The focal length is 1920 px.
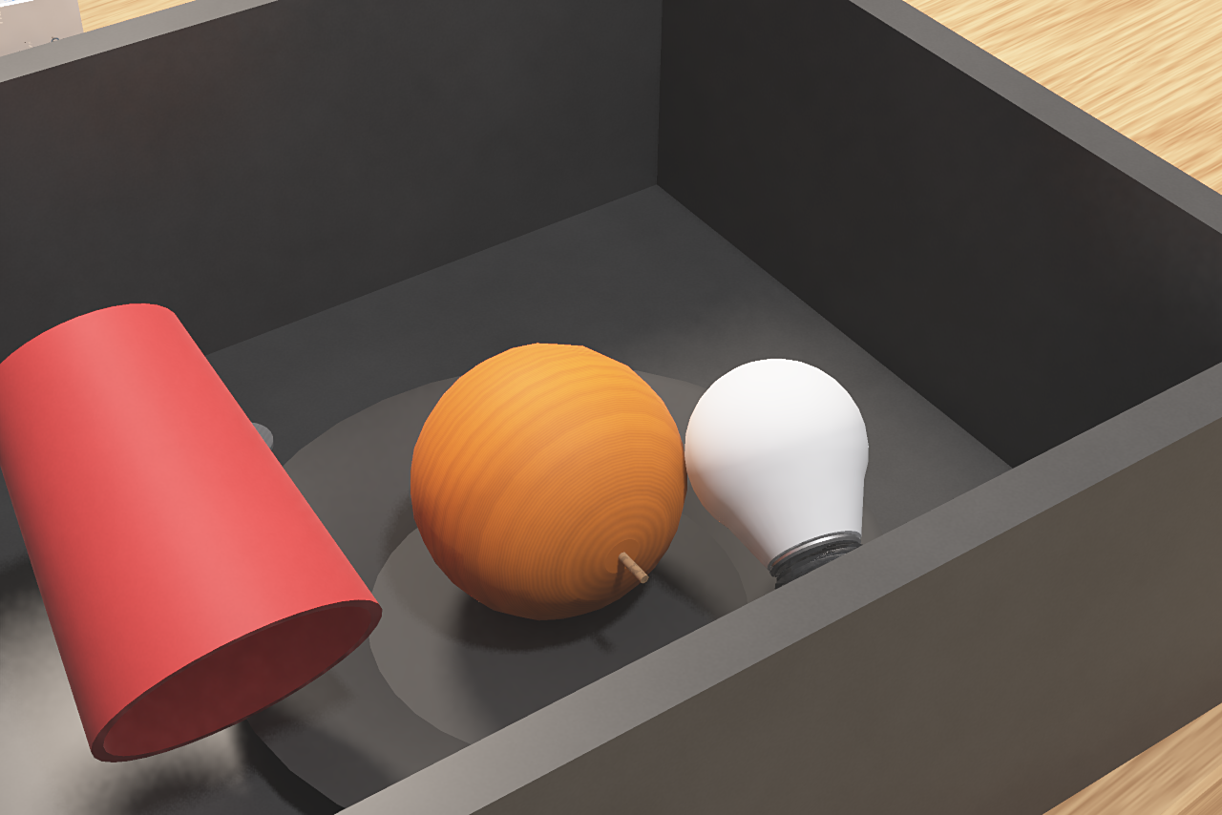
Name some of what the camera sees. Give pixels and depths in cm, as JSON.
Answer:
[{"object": "cup", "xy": [165, 536], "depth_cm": 43.0}]

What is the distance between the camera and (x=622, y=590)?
51.0cm

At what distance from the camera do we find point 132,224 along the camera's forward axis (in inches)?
22.85

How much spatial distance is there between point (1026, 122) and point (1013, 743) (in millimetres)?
173

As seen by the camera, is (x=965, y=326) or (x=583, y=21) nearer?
(x=965, y=326)

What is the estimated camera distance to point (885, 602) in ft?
1.261

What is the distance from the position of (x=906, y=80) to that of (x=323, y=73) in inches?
7.00

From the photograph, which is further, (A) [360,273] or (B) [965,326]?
(A) [360,273]

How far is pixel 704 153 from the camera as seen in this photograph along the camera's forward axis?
66.9cm

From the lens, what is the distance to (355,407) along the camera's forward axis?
0.606 m

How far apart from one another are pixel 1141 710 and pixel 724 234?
9.92 inches

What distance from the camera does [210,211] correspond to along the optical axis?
594 millimetres

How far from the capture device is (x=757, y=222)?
657 millimetres

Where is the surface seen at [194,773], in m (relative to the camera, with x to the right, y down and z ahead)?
(-0.107, 0.094, 0.494)

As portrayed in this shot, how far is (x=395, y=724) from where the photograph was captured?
1.631 feet

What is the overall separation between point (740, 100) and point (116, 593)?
0.975ft

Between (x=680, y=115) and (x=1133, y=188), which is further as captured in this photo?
(x=680, y=115)

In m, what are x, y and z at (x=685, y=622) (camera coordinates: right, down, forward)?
(0.021, 0.060, 0.531)
